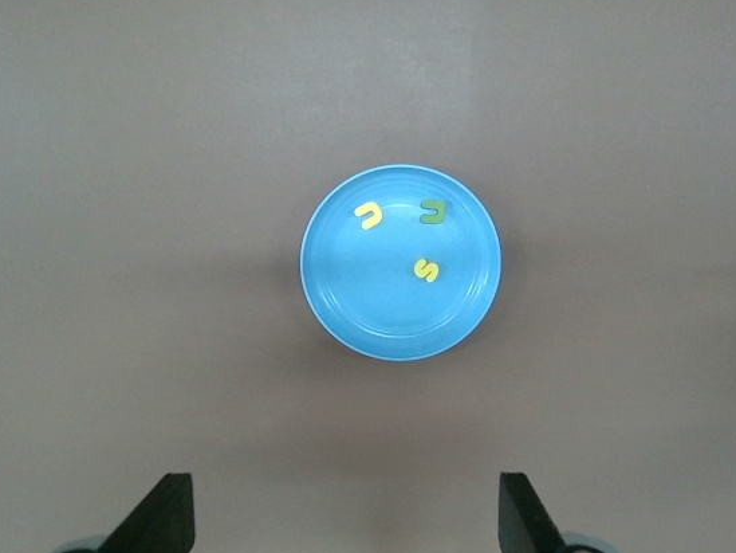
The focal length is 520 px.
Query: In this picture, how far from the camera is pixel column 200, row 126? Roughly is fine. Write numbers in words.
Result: Fifty-one centimetres.
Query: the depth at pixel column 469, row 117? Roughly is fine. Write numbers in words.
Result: Fifty centimetres.
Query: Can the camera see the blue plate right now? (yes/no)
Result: Yes.
